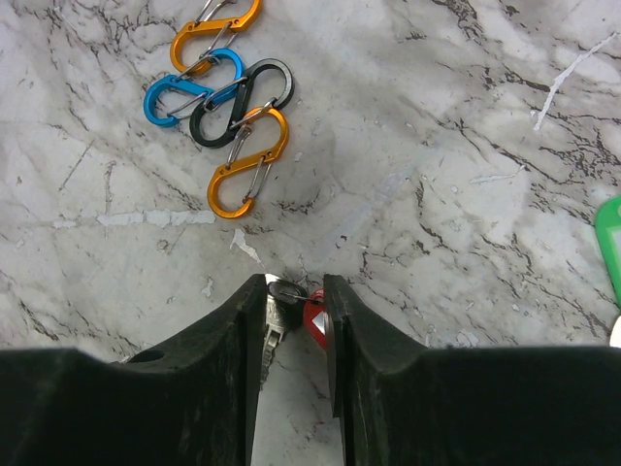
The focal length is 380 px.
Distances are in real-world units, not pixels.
The straight-line distance between pixel 75,101 and pixel 265,199 is 117mm.
The camera is separated from pixel 361,306 by 107mm.
Between pixel 361,306 and pixel 556,82, the distance is 113mm.
Straight-line distance, pixel 552,185 to pixel 202,355: 134mm.
From the viewpoint of this photo, pixel 75,101 is 192mm away.
